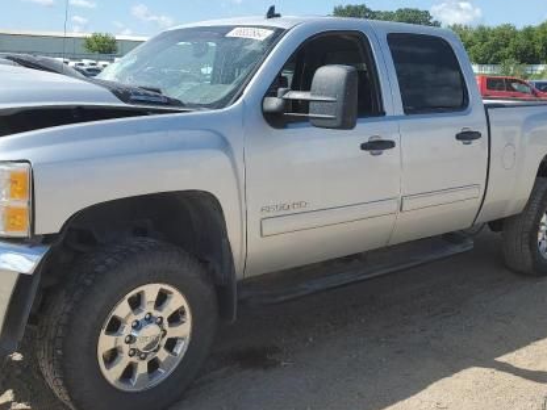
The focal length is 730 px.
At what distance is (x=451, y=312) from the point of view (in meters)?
5.22

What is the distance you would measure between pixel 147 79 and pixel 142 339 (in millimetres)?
1745

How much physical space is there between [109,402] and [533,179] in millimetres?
3916

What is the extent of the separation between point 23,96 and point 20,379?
5.17 ft

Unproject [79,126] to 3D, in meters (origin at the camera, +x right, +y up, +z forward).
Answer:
(-0.86, 0.35, 3.21)

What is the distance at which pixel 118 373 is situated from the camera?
339 centimetres

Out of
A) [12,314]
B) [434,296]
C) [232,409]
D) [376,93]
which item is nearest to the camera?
[12,314]

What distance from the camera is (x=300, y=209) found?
4012 mm

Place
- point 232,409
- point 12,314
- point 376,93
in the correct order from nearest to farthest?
point 12,314 < point 232,409 < point 376,93

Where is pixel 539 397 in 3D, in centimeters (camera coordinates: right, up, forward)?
(141, -102, 392)

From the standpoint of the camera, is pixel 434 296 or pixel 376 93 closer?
pixel 376 93

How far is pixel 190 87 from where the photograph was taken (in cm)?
416

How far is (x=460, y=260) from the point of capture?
21.6ft

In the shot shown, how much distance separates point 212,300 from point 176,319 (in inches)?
8.0

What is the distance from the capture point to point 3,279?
9.75 ft

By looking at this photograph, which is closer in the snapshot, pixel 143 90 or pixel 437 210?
pixel 143 90

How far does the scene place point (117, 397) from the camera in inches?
133

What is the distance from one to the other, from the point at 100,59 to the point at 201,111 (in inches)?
2724

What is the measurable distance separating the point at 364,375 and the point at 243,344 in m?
0.79

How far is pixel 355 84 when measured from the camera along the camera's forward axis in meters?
3.58

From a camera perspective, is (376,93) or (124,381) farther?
(376,93)

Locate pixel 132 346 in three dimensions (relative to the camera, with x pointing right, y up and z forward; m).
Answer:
(-0.66, -0.66, 3.42)

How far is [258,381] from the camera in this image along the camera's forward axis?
3996 mm
